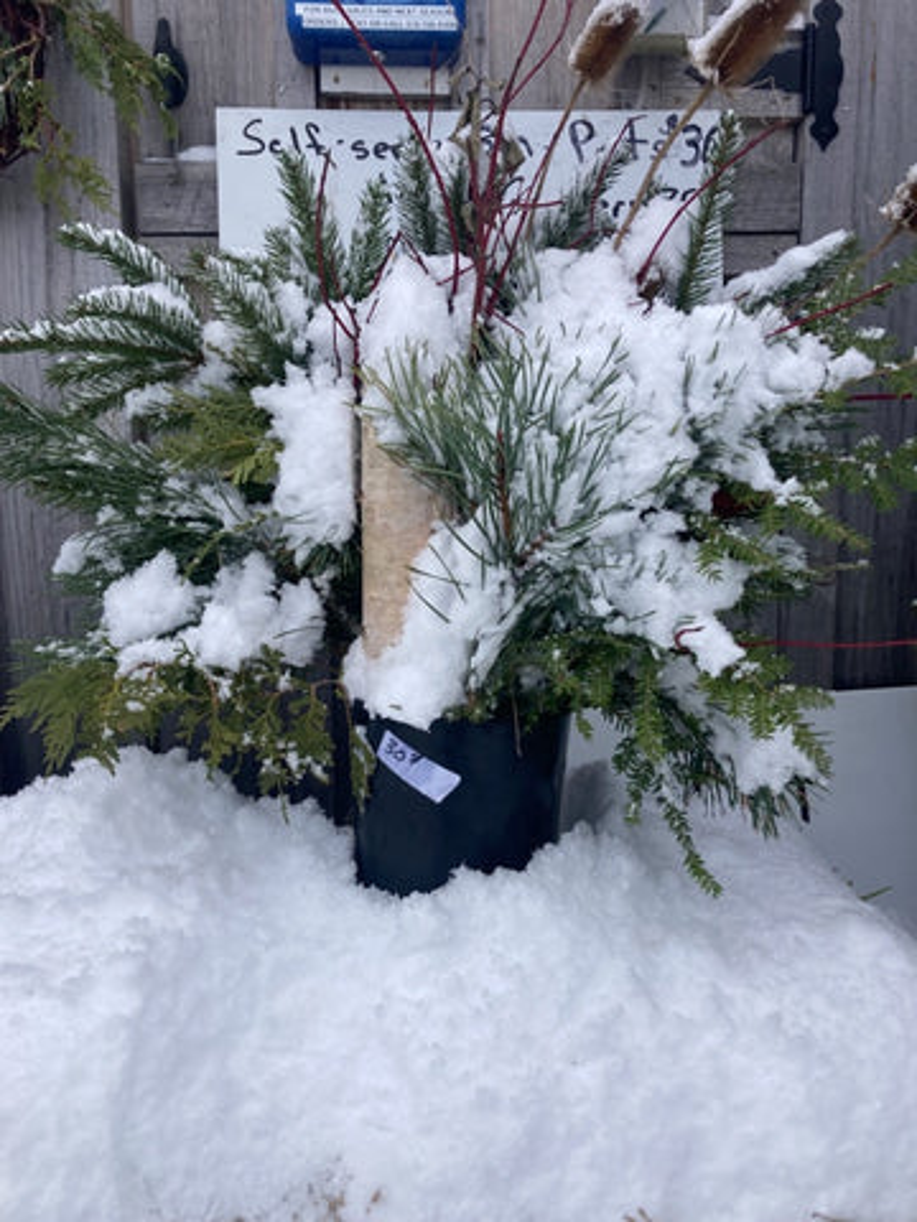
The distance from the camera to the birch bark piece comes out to 1.48 m.
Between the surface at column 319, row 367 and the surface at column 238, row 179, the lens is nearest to the surface at column 319, row 367.
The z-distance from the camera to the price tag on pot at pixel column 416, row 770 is 1.49 m.
